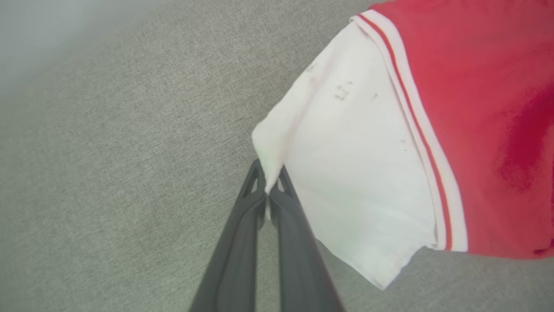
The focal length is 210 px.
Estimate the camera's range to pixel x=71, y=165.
0.164 meters
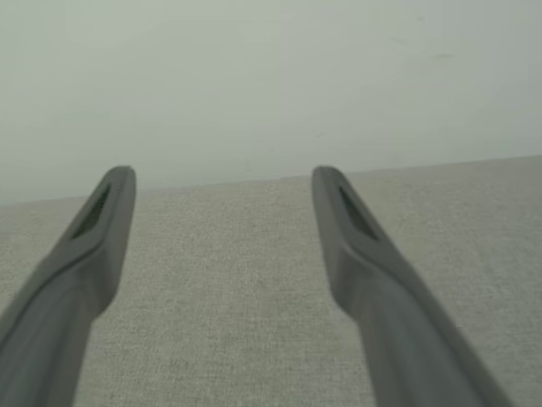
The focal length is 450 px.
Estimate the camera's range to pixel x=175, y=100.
0.613 meters
